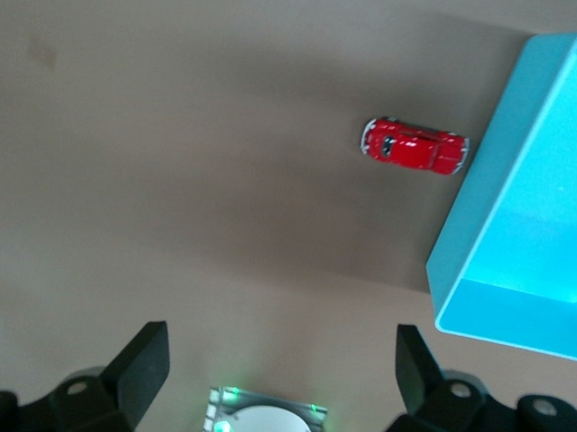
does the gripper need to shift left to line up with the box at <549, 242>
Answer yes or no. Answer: no
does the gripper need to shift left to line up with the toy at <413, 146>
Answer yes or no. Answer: no
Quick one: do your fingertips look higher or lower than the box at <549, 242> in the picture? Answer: lower
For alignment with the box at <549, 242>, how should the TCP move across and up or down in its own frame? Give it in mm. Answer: 313 mm right and 39 mm down
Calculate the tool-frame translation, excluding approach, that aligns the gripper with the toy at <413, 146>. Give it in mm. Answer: 121 mm right and 79 mm up
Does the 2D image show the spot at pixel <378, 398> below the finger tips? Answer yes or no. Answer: yes
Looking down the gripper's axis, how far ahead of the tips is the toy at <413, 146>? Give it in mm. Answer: 253 mm
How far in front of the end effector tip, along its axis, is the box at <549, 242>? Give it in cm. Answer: 31.5 cm
